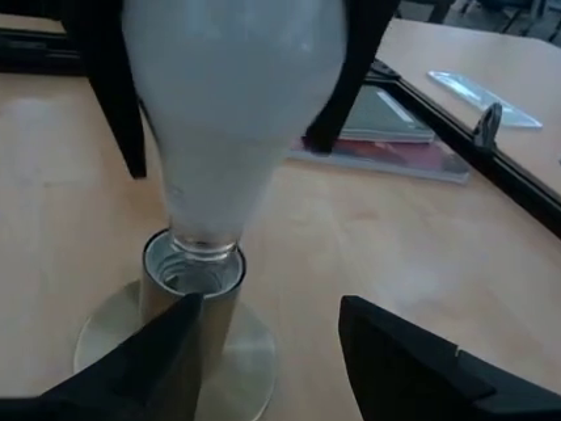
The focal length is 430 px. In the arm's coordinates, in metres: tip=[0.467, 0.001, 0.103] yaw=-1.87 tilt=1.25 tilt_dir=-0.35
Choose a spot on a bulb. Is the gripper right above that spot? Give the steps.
Bulb: pixel (236, 59)
Spot straight below the gripper: below the image
Offset right in the image ≈ -0.018 m
Offset up in the image ≈ 0.022 m
Image right, in the arm's axes = (cos(yaw), sin(yaw)) = (cos(-1.87), sin(-1.87)) = (-0.295, -0.956)
Image up, in the arm's axes = (-sin(yaw), cos(yaw)) = (0.956, -0.295)
Move = offset right × image right + offset up × image up = -0.018 × (-0.295, -0.956) + 0.022 × (0.956, -0.295) = (0.026, 0.011) m
Goal = tip + move = (0.467, 0.001) + (0.026, 0.011) = (0.493, 0.012) m
Length of the move = √(0.026² + 0.011²) = 0.028 m
Lined up (within 0.02 m)? 0.028 ≥ 0.02, so no
